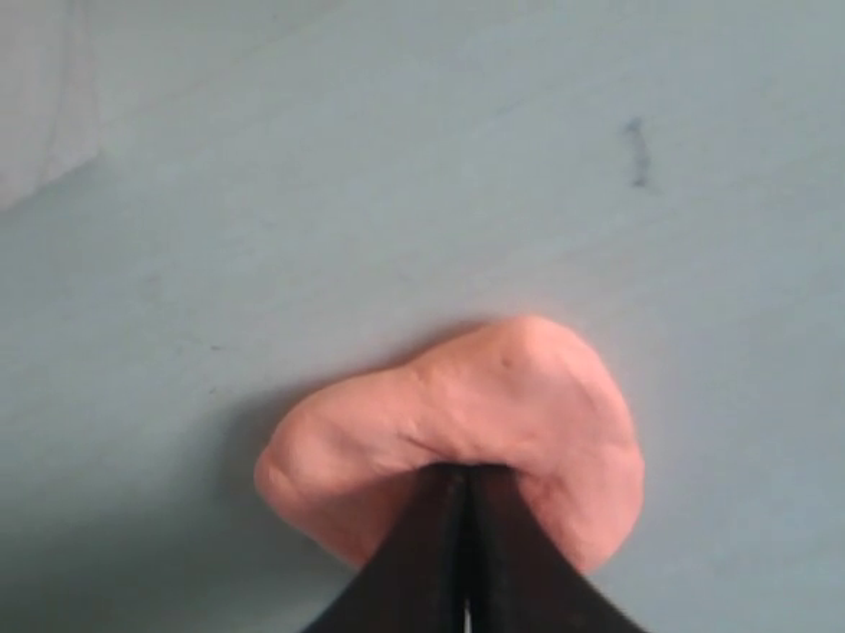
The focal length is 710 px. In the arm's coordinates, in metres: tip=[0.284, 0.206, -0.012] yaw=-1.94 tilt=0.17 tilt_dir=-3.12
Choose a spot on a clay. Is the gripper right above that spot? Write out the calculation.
Clay: at (516, 394)
Spot straight below the gripper: (462, 466)
Gap right in the image: about 0.007 m
Gap up in the image: about 0.023 m
Image right, in the arm's axes = (cos(yaw), sin(yaw)) = (cos(-1.94), sin(-1.94)) = (-0.361, -0.933)
Image up, in the arm's axes = (-sin(yaw), cos(yaw)) = (0.933, -0.361)
Move = gap right * image right + gap up * image up = 0.007 * (-0.361, -0.933) + 0.023 * (0.933, -0.361) = (0.019, -0.015) m
Target = tip + move = (0.284, 0.206) + (0.019, -0.015) = (0.303, 0.191) m
Length of the move = sqrt(0.019^2 + (-0.015)^2) = 0.024 m
Lined up (within 0.02 m)? 0.024 >= 0.02, so no
